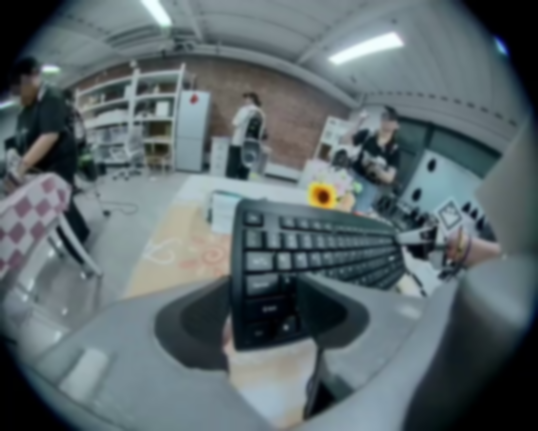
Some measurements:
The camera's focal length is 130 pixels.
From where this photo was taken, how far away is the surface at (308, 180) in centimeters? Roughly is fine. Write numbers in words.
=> two hundred ninety-six centimetres
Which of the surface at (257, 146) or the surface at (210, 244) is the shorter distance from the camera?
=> the surface at (210, 244)
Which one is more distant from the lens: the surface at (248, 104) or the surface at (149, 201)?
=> the surface at (248, 104)
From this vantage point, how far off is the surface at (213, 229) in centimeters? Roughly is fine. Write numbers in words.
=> twenty-six centimetres
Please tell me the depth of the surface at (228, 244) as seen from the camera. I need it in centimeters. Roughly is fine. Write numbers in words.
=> twenty-four centimetres
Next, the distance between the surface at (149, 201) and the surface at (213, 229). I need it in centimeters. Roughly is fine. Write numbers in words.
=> one hundred eighty-five centimetres
